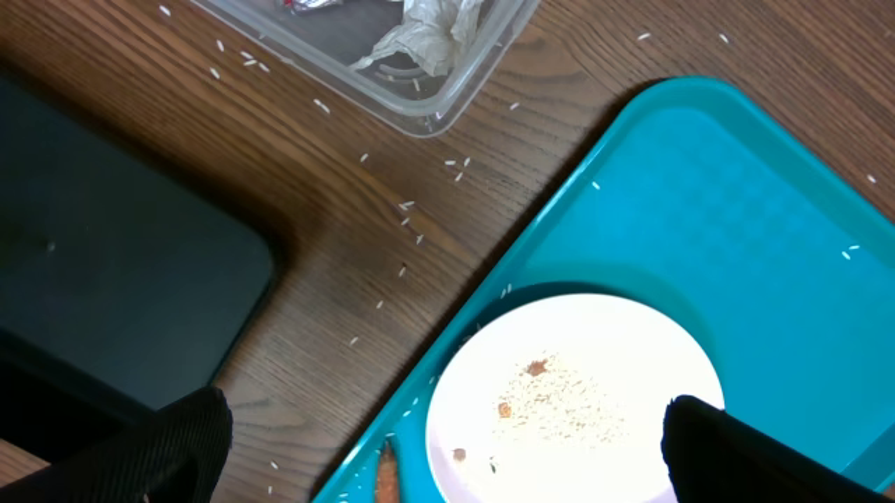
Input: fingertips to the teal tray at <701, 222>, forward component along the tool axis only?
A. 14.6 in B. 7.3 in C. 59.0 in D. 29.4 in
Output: B.
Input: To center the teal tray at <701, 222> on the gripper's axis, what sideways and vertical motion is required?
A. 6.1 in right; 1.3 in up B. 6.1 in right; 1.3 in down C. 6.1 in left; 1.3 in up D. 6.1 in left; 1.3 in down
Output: B.
